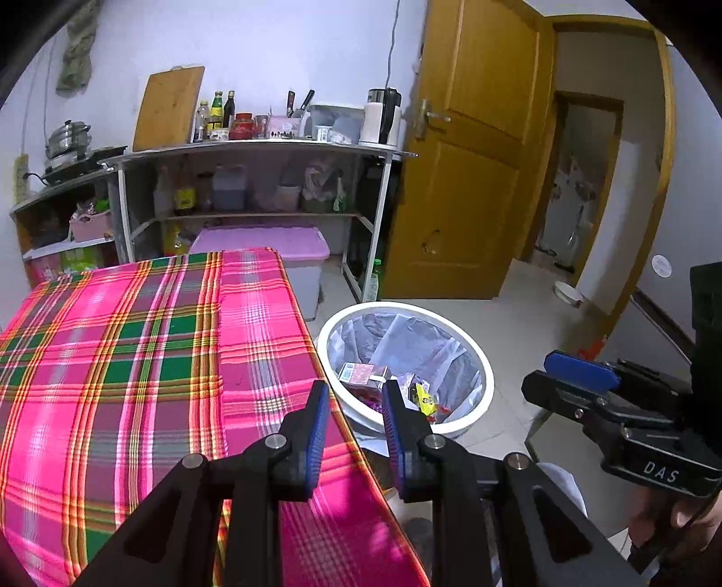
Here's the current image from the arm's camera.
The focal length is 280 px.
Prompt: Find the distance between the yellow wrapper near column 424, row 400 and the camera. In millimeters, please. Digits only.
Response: 382

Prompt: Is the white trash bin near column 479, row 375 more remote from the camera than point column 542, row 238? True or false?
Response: False

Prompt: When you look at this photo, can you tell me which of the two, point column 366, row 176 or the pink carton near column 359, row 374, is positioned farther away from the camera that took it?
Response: point column 366, row 176

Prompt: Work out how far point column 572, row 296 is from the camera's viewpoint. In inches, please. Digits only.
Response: 71.2

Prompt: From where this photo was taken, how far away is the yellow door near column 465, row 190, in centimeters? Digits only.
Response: 116.0

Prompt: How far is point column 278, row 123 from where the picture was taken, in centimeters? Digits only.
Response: 99.3

